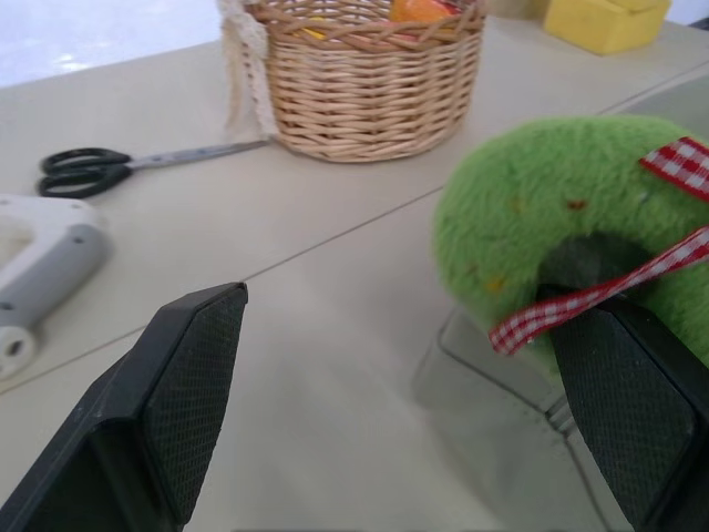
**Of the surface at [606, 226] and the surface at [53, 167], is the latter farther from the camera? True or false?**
True.

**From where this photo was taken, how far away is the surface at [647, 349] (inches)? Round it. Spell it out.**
Three inches.

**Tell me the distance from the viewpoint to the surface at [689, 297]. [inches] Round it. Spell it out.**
Three inches.

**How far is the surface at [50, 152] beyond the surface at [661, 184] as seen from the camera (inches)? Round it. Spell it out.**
Eleven inches.

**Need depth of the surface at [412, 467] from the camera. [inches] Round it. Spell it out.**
Seven inches.

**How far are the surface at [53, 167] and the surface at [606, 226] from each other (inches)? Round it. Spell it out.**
Fifteen inches.

